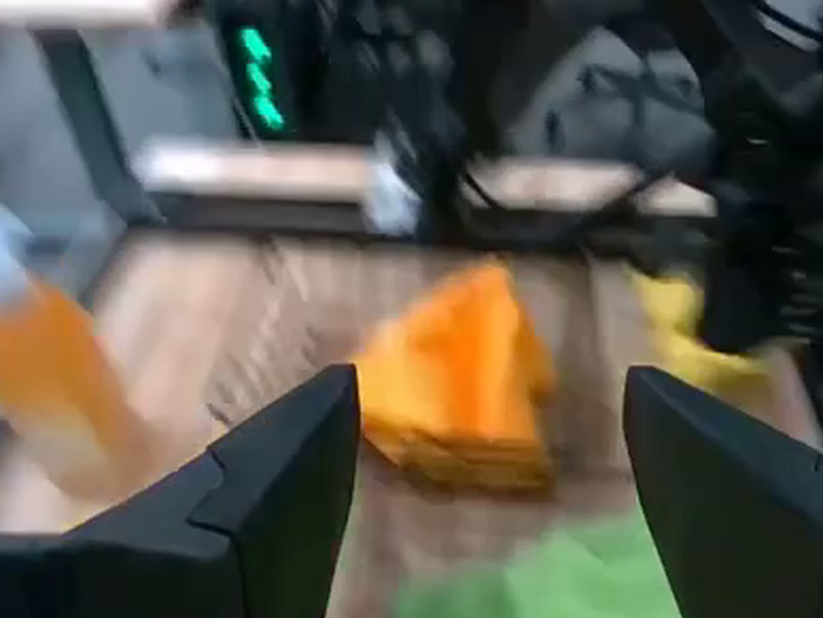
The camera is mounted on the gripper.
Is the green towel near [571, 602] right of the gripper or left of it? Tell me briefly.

Going by the photo, right.

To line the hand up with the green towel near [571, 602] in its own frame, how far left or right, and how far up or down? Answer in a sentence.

Move the gripper 70 mm to the right and 269 mm down.

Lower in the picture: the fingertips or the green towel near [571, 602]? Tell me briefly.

The green towel near [571, 602] is lower in the picture.

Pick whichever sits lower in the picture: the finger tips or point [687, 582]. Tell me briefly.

Point [687, 582] is lower in the picture.

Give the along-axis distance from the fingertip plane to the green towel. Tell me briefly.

About 229 mm, forward only.

